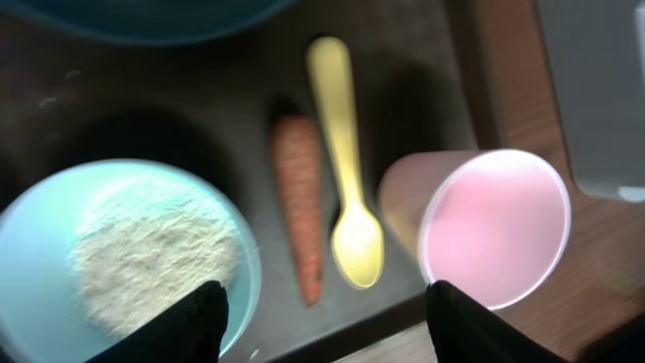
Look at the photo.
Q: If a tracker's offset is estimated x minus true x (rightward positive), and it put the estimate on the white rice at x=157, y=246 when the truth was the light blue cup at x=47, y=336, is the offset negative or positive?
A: Positive
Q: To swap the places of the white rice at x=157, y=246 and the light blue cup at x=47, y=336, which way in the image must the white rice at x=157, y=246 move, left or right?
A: Left
